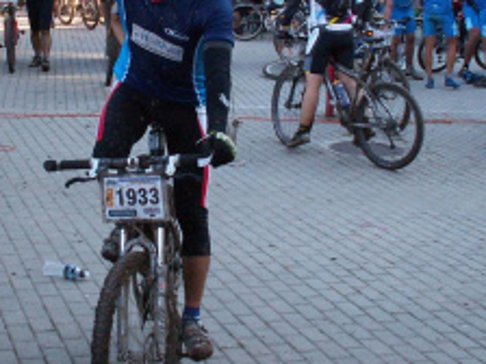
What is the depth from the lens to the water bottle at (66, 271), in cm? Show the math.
Edges: (42, 268), (89, 275)
Actual span parallel to the image plane ≈ 26.8 cm
Apparent span = √((89 − 42)² + (275 − 268)²) = 48 px
Focal length ≈ 1060 px
Depth = focal length × actual span ÷ apparent span = 1060 × 26.8 ÷ 48 = 591.8 cm
